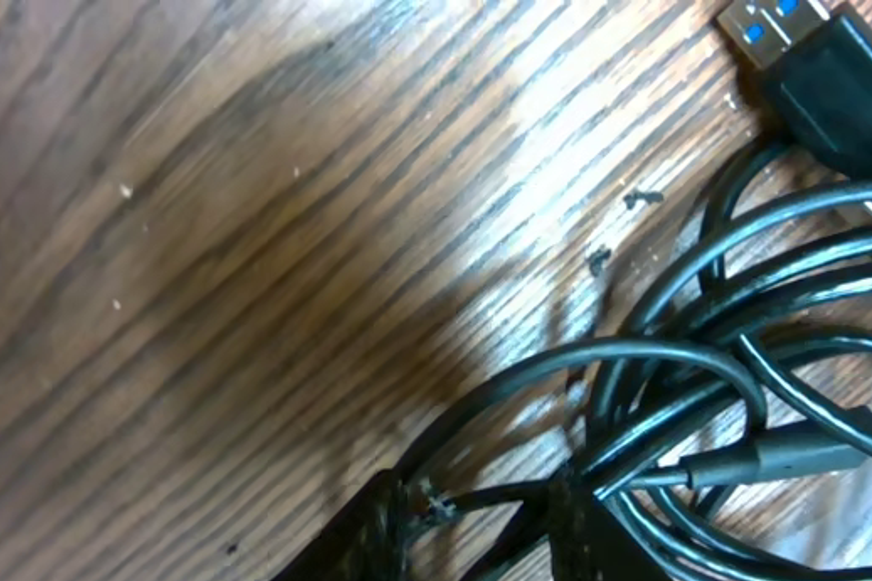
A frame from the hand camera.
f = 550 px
(1) I need the approach-axis distance from the fingertips to the blue-cored USB plug at (829, 76). A rough figure will do.
Solution: 1 inch
(2) Where's the blue-cored USB plug at (829, 76) relative to the claw, left or right?
Solution: right
